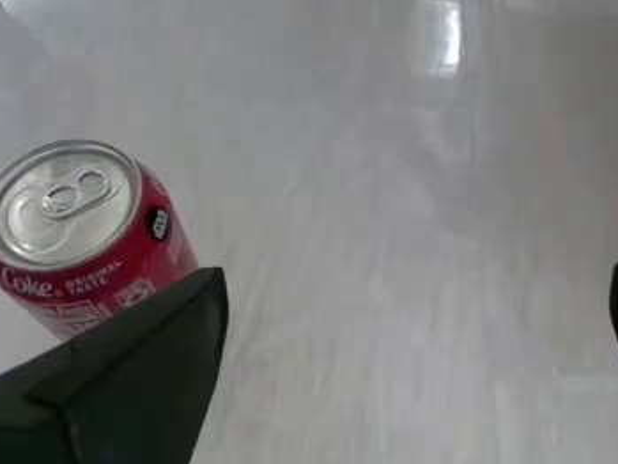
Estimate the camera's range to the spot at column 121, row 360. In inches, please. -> ~2.9 in
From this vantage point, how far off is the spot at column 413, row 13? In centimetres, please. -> ~44.1 cm
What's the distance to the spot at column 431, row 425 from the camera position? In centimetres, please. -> ~28.3 cm
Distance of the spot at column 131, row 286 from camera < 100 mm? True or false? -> False
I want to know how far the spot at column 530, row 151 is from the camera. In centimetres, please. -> ~36.5 cm
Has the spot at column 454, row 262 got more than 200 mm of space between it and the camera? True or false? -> True
